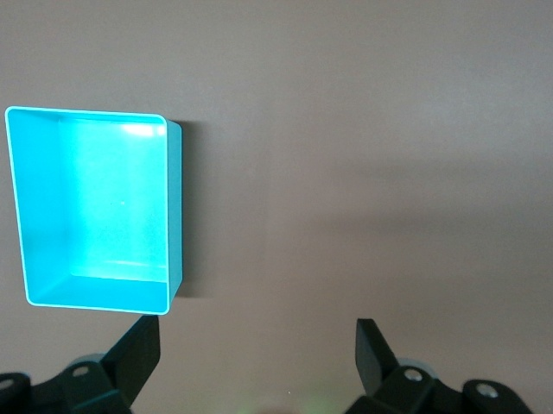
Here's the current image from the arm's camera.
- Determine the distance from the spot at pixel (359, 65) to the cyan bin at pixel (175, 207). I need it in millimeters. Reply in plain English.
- Between the spot at pixel (359, 65) and the cyan bin at pixel (175, 207), the distance is 394 mm.
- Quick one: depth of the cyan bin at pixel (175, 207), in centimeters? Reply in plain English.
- Looking through the camera, the cyan bin at pixel (175, 207) is about 58.2 cm away.
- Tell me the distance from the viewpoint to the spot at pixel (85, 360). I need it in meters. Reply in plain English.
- In camera coordinates, the spot at pixel (85, 360) has a depth of 0.110 m.
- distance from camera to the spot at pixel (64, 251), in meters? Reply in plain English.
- In this image, the depth of the spot at pixel (64, 251) is roughly 0.628 m.
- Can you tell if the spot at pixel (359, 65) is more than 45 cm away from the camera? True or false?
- true
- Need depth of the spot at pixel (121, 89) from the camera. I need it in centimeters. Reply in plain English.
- Seen from the camera, the spot at pixel (121, 89) lies at a depth of 57.6 cm.
